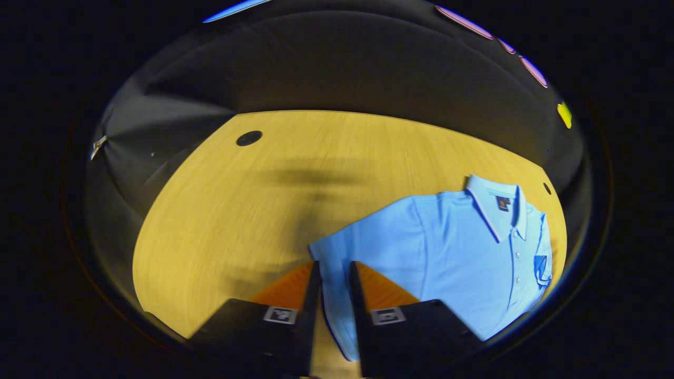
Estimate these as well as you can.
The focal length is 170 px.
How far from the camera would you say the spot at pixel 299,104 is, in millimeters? Around 307 mm
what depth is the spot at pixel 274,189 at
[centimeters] Around 19.6 cm
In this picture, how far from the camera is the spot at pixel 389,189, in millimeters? Around 194 mm
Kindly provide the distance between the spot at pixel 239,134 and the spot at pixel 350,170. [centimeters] Around 24.5 cm
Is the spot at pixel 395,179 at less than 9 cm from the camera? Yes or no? No
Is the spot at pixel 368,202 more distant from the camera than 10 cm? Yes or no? Yes
